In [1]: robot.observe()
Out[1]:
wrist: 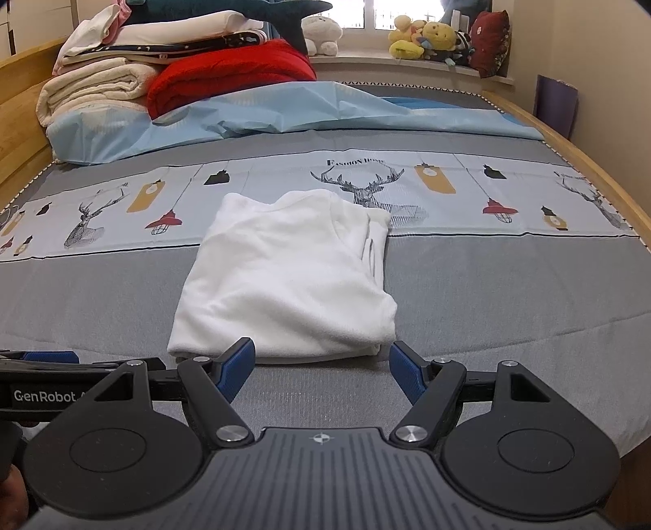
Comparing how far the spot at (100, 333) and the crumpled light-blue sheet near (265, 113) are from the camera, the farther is the crumpled light-blue sheet near (265, 113).
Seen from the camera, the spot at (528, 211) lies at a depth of 48.6 centimeters.
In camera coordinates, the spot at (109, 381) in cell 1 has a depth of 7.1 centimeters.
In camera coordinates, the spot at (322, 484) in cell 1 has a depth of 4.4 centimeters.
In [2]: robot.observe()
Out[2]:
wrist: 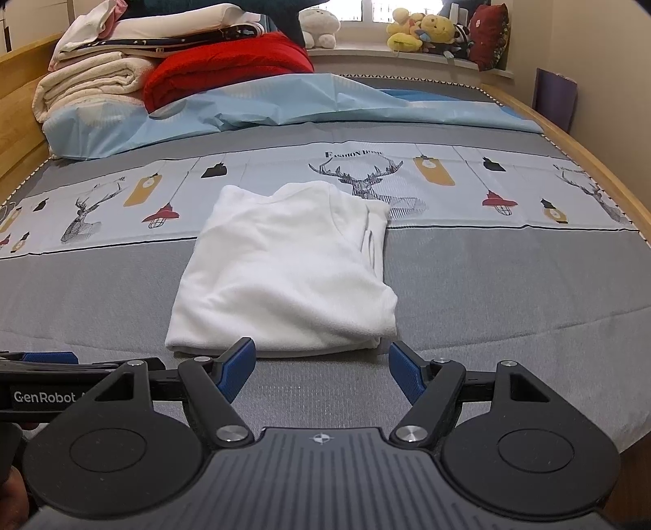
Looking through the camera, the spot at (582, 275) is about 35.2 centimeters away.
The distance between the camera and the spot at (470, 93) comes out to 107.5 centimeters.
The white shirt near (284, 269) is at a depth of 32.6 centimeters.
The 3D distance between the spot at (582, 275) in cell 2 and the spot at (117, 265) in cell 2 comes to 74.6 centimeters.
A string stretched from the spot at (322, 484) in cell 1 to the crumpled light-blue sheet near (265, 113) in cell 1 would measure 91.4 centimeters.
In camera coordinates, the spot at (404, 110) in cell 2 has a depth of 76.7 centimeters.
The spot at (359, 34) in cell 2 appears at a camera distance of 145.7 centimeters.
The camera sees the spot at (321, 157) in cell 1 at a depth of 65.1 centimeters.
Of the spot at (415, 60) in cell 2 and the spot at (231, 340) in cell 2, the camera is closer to the spot at (231, 340) in cell 2.
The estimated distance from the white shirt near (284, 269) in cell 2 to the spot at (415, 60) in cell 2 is 135.5 centimeters.
